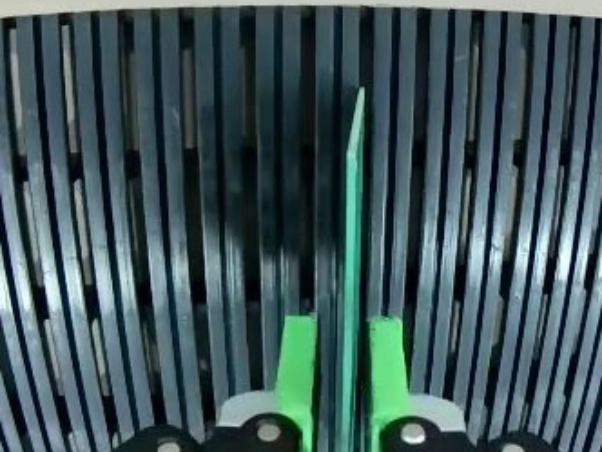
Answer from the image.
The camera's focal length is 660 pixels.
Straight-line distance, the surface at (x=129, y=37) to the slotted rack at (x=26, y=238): 2.5 inches.
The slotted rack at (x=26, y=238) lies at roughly 6.9 inches from the camera.
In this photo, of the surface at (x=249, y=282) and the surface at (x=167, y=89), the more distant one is the surface at (x=249, y=282).
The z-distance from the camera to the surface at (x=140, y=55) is 6.3 inches.
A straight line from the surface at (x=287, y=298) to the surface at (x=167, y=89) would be 2.7 inches long.
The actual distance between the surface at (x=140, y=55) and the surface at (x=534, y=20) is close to 4.3 inches.
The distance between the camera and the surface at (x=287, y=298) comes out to 7.5 inches.
